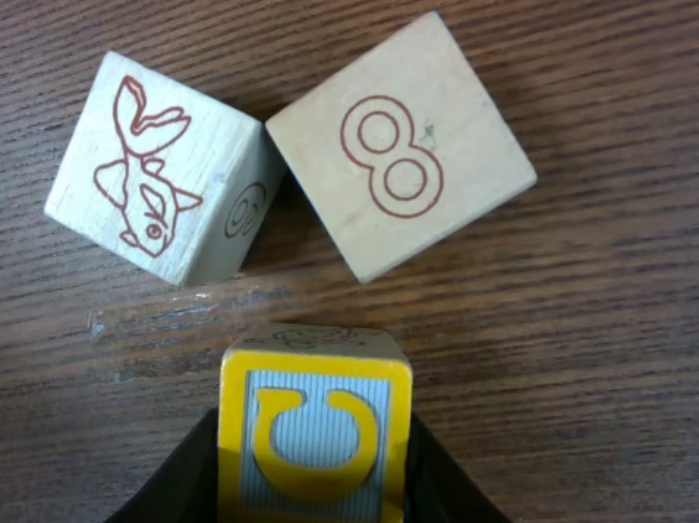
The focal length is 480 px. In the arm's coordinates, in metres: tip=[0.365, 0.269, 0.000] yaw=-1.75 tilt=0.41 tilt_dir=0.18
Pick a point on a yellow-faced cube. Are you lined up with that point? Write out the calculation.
Yellow-faced cube: pixel (314, 400)
Where the gripper would land: (310, 432)
Error right in the picture ≈ 0.004 m
Error up in the picture ≈ 0.014 m
Picture right, in the arm's axes = (cos(yaw), sin(yaw)) = (cos(-1.75), sin(-1.75)) = (-0.178, -0.984)
Picture up, in the arm's axes = (-sin(yaw), cos(yaw)) = (0.984, -0.178)
Move = error right * picture right + error up * picture up = 0.004 * (-0.178, -0.984) + 0.014 * (0.984, -0.178) = (0.013, -0.006) m
Target = tip + move = (0.365, 0.269) + (0.013, -0.006) = (0.378, 0.263) m
Length of the move = sqrt(0.013^2 + (-0.006)^2) = 0.014 m
Lined up (within 0.02 m)? 0.014 < 0.02, so yes
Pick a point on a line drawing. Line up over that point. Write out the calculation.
Line drawing: pixel (148, 201)
Where the gripper would land: (310, 432)
Error right in the picture ≈ -0.024 m
Error up in the picture ≈ 0.044 m
Picture right, in the arm's axes = (cos(yaw), sin(yaw)) = (cos(-1.75), sin(-1.75)) = (-0.178, -0.984)
Picture up, in the arm's axes = (-sin(yaw), cos(yaw)) = (0.984, -0.178)
Move = error right * picture right + error up * picture up = -0.024 * (-0.178, -0.984) + 0.044 * (0.984, -0.178) = (0.048, 0.016) m
Target = tip + move = (0.365, 0.269) + (0.048, 0.016) = (0.413, 0.285) m
Length of the move = sqrt(0.048^2 + 0.016^2) = 0.051 m
Lined up before the move (within 0.02 m)? 0.051 >= 0.02, so no
